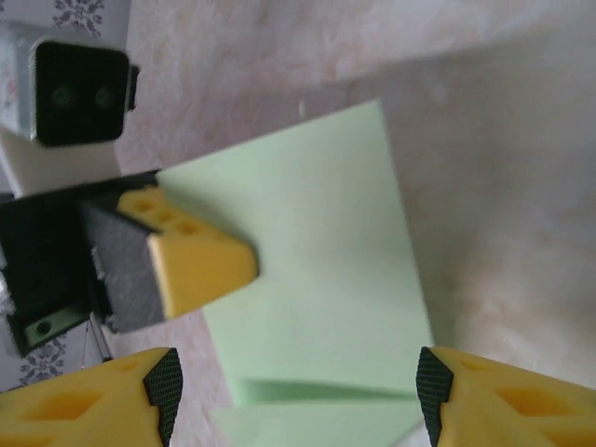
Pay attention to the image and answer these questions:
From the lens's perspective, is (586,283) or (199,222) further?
(199,222)

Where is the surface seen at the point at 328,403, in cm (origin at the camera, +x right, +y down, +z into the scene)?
(1.2, 7.0, 14.5)

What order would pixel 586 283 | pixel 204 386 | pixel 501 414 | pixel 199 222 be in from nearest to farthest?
1. pixel 501 414
2. pixel 586 283
3. pixel 199 222
4. pixel 204 386

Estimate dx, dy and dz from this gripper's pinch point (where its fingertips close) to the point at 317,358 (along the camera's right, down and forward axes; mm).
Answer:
(7, 15, 49)

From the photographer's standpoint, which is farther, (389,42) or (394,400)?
(389,42)

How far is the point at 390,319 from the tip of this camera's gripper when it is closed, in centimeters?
4.5

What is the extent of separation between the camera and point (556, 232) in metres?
0.110

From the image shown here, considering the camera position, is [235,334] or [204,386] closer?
[235,334]

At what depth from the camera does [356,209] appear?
0.120 meters

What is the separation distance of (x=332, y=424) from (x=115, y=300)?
0.335 feet

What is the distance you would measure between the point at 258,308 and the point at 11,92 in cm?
12.6

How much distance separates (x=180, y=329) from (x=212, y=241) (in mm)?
235

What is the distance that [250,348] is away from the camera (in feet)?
0.516

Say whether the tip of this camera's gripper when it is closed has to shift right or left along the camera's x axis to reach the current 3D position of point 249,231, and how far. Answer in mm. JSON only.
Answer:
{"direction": "left", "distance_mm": 20}

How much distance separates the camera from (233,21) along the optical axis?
29.4 centimetres

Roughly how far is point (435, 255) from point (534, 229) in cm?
3.6

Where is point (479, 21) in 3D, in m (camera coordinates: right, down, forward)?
(0.066, -0.075, 0.133)

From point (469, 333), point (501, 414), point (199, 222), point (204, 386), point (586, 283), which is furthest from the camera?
point (204, 386)

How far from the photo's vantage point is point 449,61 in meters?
0.141

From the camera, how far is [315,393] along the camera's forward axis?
0.482ft

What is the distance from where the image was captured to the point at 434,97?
0.146m

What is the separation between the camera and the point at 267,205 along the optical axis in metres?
0.136

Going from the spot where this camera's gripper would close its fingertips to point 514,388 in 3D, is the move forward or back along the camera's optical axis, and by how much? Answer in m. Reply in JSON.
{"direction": "back", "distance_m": 0.023}

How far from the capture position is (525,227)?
0.116 m

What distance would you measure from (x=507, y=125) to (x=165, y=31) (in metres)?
0.446

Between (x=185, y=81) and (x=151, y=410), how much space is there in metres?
0.362

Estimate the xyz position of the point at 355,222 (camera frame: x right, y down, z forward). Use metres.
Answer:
(0.019, -0.002, 0.122)
